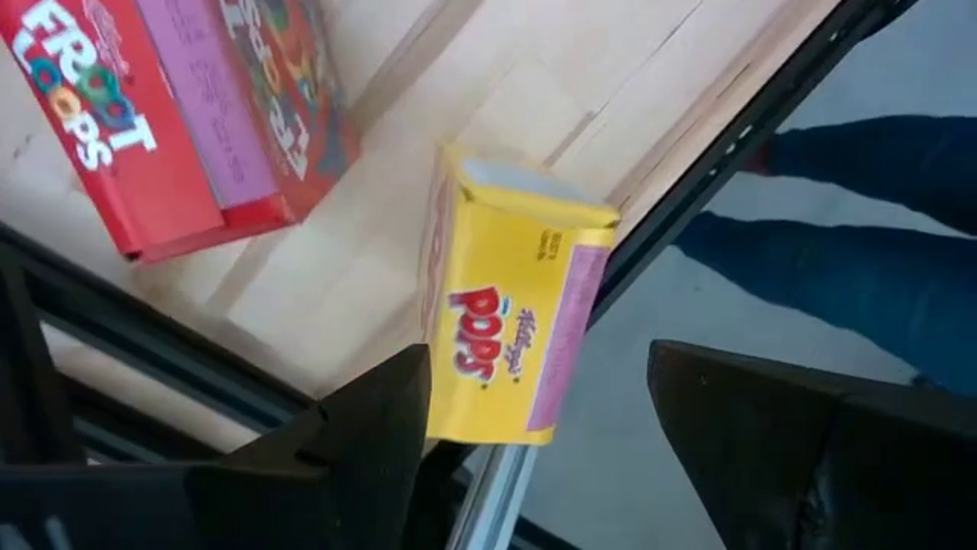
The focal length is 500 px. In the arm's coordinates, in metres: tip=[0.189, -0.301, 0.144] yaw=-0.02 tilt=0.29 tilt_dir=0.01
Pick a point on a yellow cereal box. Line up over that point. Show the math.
Yellow cereal box: at (521, 236)
Going straight down, the gripper lands at: (430, 224)
Offset right in the image ≈ 0.002 m
Offset up in the image ≈ 0.025 m (measured in the arm's xy plane; from this camera angle, the point appears below the landing spot)
Image right, in the arm's axes = (cos(yaw), sin(yaw)) = (cos(-0.02), sin(-0.02)) = (1.000, -0.020)
Image up, in the arm's axes = (-sin(yaw), cos(yaw)) = (0.020, 1.000)
Move = offset right * image right + offset up * image up = 0.002 * (1.000, -0.020) + 0.025 * (0.020, 1.000) = (0.003, 0.025) m
Goal = tip + move = (0.189, -0.301) + (0.003, 0.025) = (0.192, -0.276) m
Length of the move = sqrt(0.003^2 + 0.025^2) = 0.025 m
Lined up already (within 0.02 m)? 0.025 >= 0.02, so no
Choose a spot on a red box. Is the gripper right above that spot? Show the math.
Red box: at (211, 158)
Going straight down, the gripper lands at: (430, 224)
Offset right in the image ≈ -0.063 m
Offset up in the image ≈ 0.046 m
Image right, in the arm's axes = (cos(yaw), sin(yaw)) = (cos(-0.02), sin(-0.02)) = (1.000, -0.020)
Image up, in the arm's axes = (-sin(yaw), cos(yaw)) = (0.020, 1.000)
Move = offset right * image right + offset up * image up = -0.063 * (1.000, -0.020) + 0.046 * (0.020, 1.000) = (-0.062, 0.047) m
Goal = tip + move = (0.189, -0.301) + (-0.062, 0.047) = (0.127, -0.254) m
Length of the move = sqrt((-0.062)^2 + 0.047^2) = 0.078 m
Lined up (within 0.02 m)? 0.078 >= 0.02, so no
